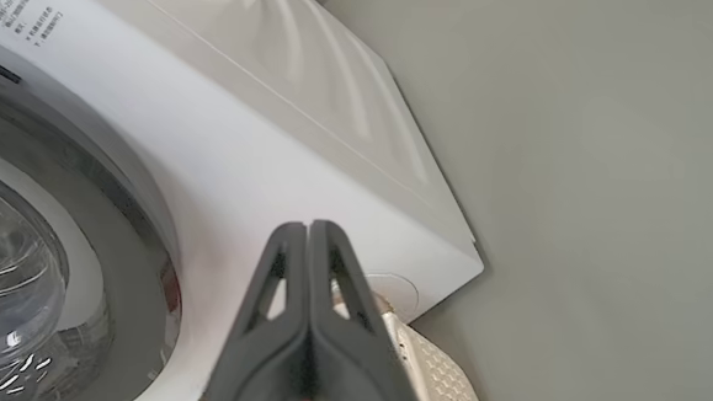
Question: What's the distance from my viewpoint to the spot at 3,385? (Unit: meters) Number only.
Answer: 0.563

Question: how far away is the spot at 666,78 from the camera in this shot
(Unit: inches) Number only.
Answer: 23.9

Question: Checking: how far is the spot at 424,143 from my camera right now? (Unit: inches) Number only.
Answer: 30.3

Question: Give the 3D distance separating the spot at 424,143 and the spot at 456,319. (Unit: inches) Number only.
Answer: 9.3

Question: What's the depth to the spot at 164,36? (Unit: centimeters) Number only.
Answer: 39.8

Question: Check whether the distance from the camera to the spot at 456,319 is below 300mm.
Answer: No

